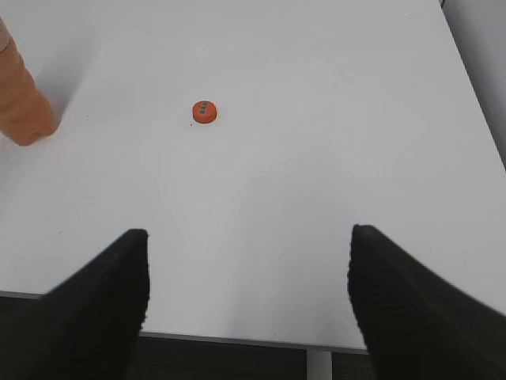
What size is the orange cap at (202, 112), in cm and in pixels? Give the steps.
Real span ≈ 2.9 cm
Edge pixels: (193, 112), (217, 112)
Apparent span = 217 - 193 = 24 px
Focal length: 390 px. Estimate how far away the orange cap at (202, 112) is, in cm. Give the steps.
Depth = focal length · real span / apparent span = 390 · 2.9 / 24 = 47.1 cm
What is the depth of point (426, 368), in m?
0.074
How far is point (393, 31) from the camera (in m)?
0.604
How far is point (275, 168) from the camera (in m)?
0.442
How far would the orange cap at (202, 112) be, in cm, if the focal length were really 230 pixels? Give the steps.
Depth = focal length · real span / apparent span = 230 · 2.9 / 24 = 27.8 cm
